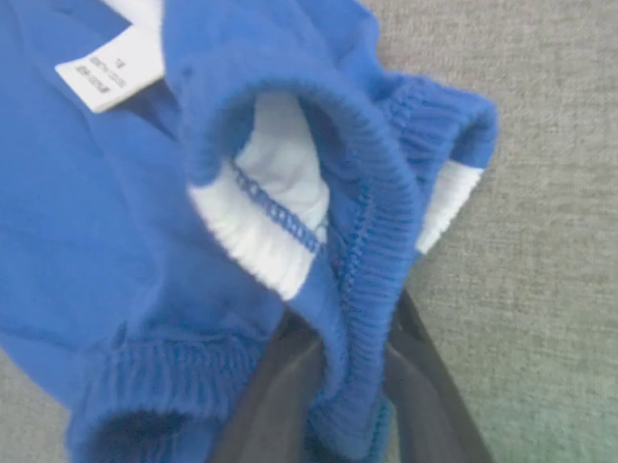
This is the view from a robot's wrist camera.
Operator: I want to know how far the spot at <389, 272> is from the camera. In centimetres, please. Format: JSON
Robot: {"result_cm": 7.8}
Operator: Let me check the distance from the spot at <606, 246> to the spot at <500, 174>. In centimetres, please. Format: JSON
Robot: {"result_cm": 2.7}
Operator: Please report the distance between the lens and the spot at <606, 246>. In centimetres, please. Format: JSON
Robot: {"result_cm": 8.2}
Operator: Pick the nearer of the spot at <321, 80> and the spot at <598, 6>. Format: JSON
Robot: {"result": "spot at <321, 80>"}
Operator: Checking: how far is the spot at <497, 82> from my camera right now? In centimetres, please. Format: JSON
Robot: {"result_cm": 9.6}
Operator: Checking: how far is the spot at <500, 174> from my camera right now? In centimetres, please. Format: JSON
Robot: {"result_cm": 9.2}
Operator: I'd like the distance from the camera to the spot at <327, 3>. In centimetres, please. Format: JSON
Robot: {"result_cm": 10.5}
